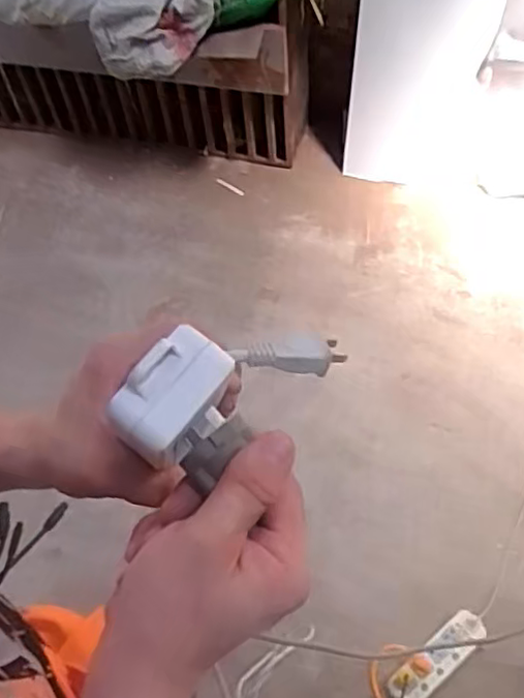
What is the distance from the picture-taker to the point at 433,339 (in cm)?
167.9

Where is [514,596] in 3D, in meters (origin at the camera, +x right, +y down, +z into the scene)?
(0.495, 0.483, 1.314)

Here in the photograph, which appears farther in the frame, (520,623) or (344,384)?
(344,384)

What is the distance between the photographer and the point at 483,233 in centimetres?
201.8

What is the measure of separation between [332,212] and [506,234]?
537mm

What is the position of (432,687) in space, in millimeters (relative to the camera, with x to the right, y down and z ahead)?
(313, 618, 1233)

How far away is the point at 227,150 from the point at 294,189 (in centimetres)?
23.9

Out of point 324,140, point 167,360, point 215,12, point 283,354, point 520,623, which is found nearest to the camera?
point 167,360

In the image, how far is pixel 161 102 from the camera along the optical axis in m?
1.993

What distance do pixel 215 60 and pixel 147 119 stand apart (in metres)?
0.466

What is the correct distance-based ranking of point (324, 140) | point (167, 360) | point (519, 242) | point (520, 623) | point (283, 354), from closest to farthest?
point (167, 360), point (283, 354), point (520, 623), point (519, 242), point (324, 140)

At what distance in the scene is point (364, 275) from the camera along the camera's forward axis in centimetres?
179.4

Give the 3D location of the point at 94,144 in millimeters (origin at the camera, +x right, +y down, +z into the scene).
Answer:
(-530, -650, 2091)

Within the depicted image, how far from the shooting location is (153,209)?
199.3 centimetres

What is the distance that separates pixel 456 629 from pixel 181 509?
3.822ft

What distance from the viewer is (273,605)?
0.284 metres

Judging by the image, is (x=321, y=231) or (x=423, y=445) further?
(x=321, y=231)

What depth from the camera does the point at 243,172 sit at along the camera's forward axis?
6.593ft

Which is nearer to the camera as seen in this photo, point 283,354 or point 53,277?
point 283,354

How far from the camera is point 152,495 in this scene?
336mm

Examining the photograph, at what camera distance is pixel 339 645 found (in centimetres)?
128.2

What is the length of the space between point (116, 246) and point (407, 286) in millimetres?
830

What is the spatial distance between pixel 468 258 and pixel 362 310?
0.549m
